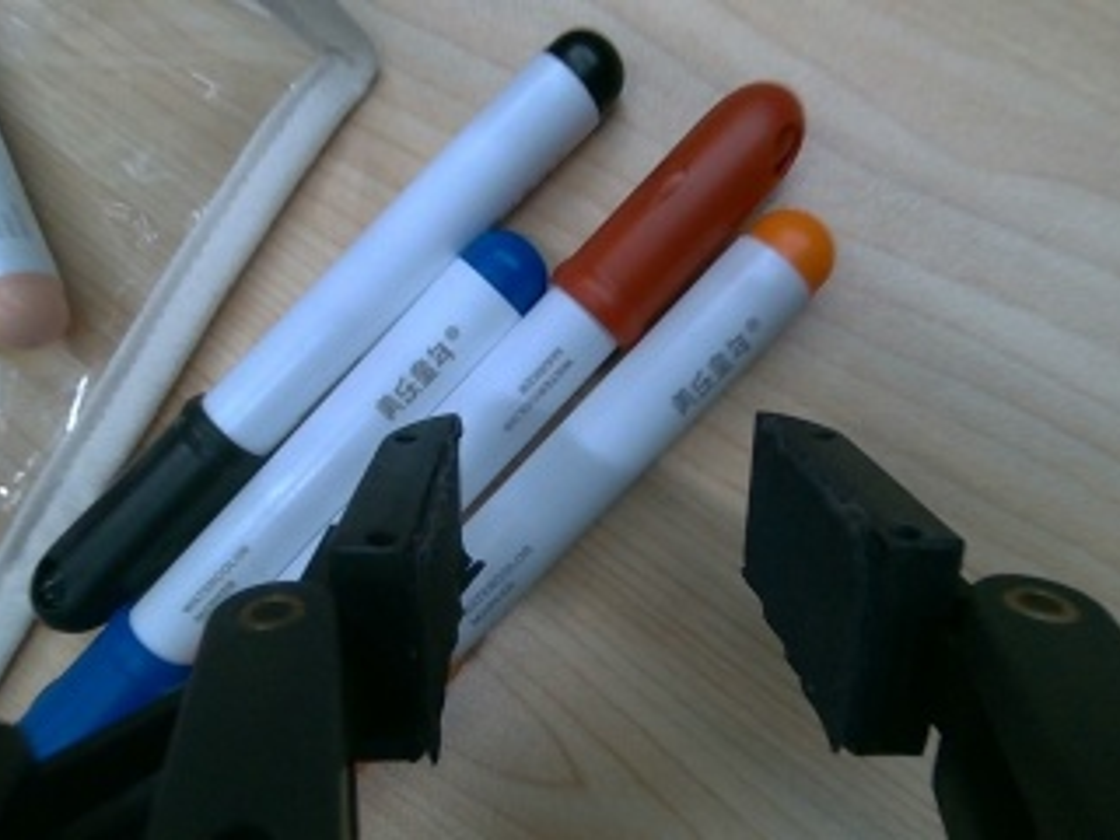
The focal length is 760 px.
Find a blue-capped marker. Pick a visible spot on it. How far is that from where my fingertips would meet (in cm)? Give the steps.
Where the fingertips would meet: pixel (601, 464), depth ≈ 11.2 cm
Blue-capped marker: pixel (131, 666), depth ≈ 12.4 cm
Ahead = object depth - fingertip depth = 12.4 - 11.2 = 1.2 cm
Right of the fingertips ≈ -7.6 cm
Down from the fingertips ≈ 3.4 cm
Total distance = √(ahead² + right² + down²) = √(1.2² + (-7.6)² + 3.4²) = 8.4 cm
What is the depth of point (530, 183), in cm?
12.7
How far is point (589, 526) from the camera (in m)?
0.130
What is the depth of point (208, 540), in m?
0.125
